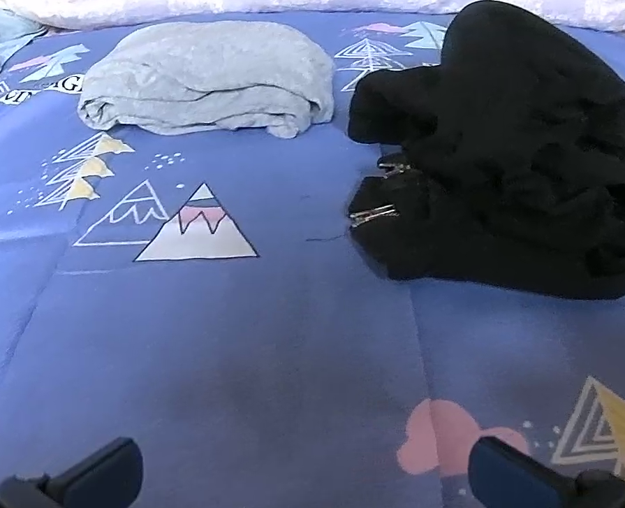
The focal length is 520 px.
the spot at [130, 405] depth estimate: 0.264 meters
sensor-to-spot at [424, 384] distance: 0.269 meters
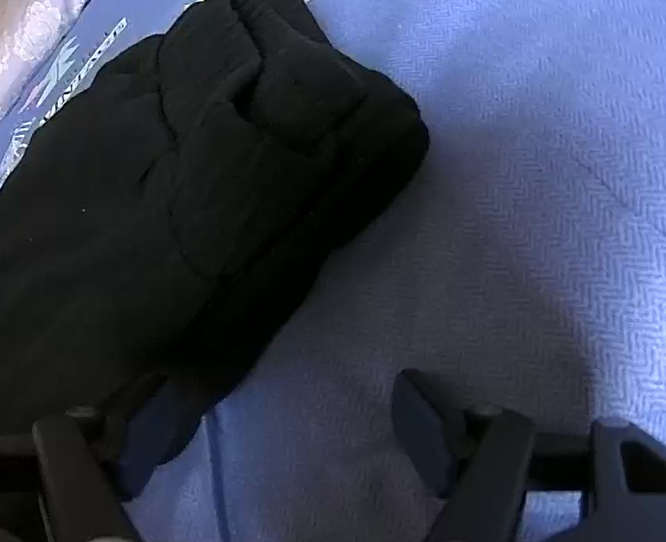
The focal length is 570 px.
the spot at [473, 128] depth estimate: 0.207 meters
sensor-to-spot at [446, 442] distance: 0.094 meters
